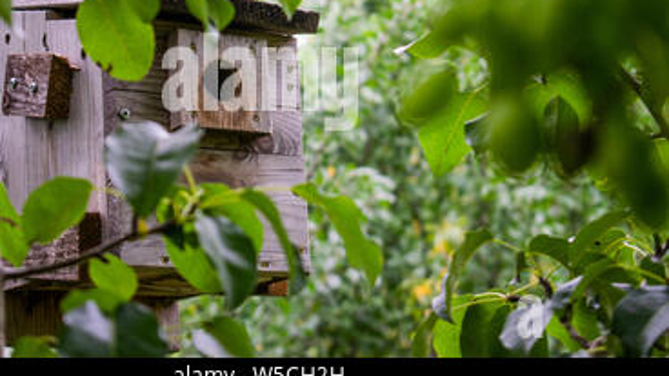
Prompt: Tell me how far into the scene the tree branch at pixel <86, 253> sits, measured from the camera. In millimeters, please.
Response: Approximately 937 mm.

